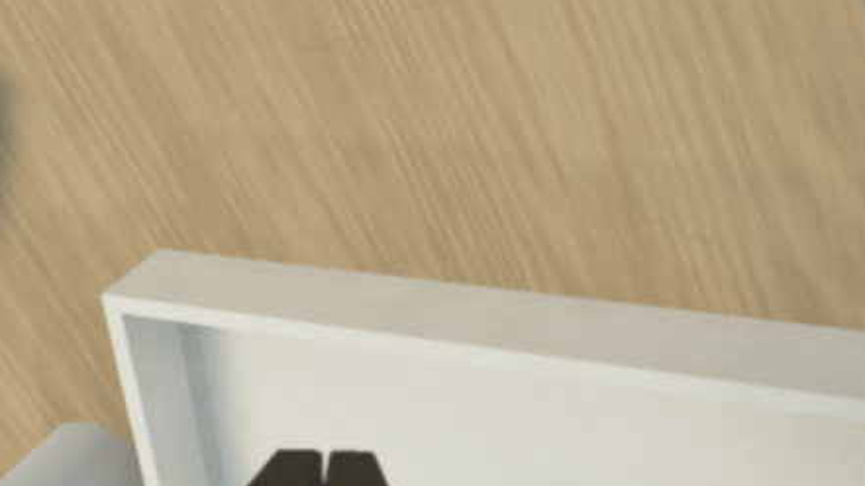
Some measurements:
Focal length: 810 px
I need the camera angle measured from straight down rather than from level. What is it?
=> 31°
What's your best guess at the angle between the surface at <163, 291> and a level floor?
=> 90°
